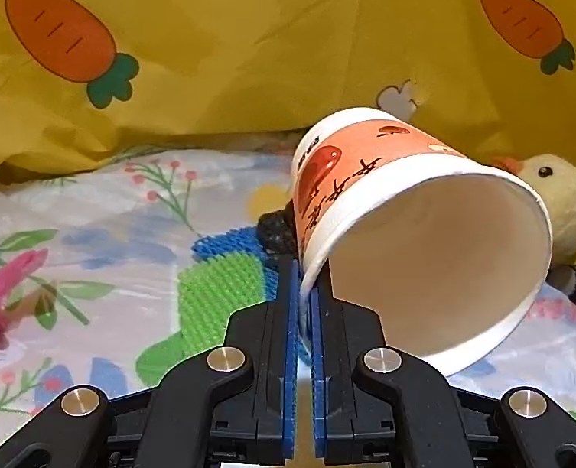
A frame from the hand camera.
the surface at <439, 13> distance from lens = 0.484 m
the surface at <185, 281>–the surface at <439, 13> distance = 0.414 m
real distance the surface at <483, 216> to the surface at <242, 336> = 0.089 m
est. distance the surface at <180, 45> to the surface at <10, 307> = 0.281 m
the surface at <483, 216> z distance from camera = 0.141 m
distant one of the surface at <10, 307>, the surface at <180, 45> = The surface at <180, 45>
